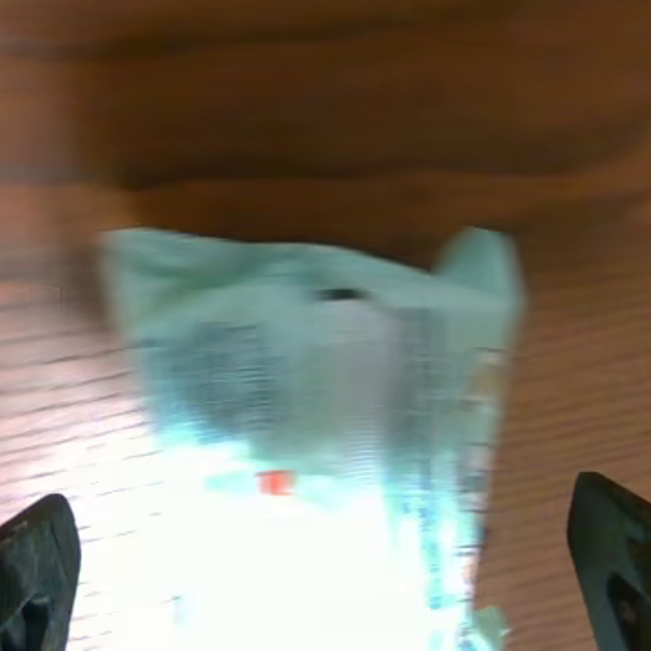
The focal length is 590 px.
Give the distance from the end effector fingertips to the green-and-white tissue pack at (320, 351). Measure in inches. 2.1 inches
